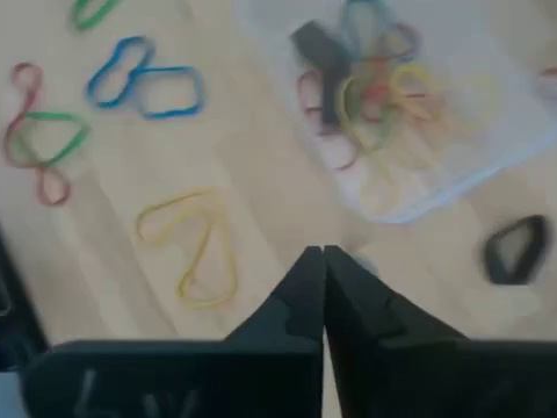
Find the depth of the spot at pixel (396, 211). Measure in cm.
About 27.7 centimetres from the camera.
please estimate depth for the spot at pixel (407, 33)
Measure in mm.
About 301 millimetres.
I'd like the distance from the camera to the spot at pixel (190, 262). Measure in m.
0.290 metres, roughly.
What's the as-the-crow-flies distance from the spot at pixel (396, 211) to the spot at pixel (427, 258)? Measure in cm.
My estimate is 4.0 centimetres.
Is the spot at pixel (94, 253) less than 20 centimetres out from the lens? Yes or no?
No.
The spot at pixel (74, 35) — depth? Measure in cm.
It's 34.1 centimetres away.
